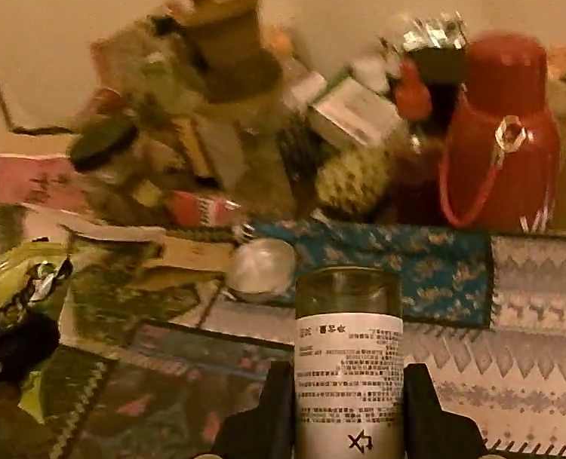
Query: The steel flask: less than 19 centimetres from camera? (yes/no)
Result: I can't answer that: there isn't a steel flask in the photo.
Query: What depth does the camera see the spot at pixel [230, 144] at?
Result: around 47.2 centimetres
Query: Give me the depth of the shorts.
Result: The camera can't see the shorts from here.
Query: Estimate, in the real 3D scene, the distance from the red flask @ [496, 136] to the spot at pixel [143, 321].
Result: around 37.6 centimetres
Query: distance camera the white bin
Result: I can't see the white bin here.
